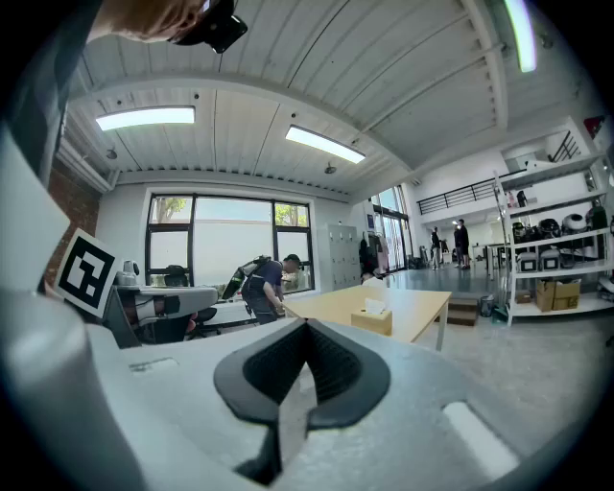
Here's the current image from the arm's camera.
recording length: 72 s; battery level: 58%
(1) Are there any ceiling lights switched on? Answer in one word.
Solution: Yes
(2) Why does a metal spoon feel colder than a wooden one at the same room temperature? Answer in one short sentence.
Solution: Metal conducts heat away from your hand faster than wood does.
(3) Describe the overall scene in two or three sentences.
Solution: This is a wide, fisheye view of a bright indoor workspace with a pale ribbed ceiling and strip lights. A person is leaning over near large windows, with a wooden-topped table close by and white shelving on the right. A gripper with dark jaws fills the foreground, and a few people stand in the far background.
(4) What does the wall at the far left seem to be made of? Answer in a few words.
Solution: Reddish-brown brick
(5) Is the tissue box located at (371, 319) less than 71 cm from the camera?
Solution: yes
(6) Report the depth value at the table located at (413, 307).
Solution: 75 cm
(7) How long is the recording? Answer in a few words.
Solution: 72 s
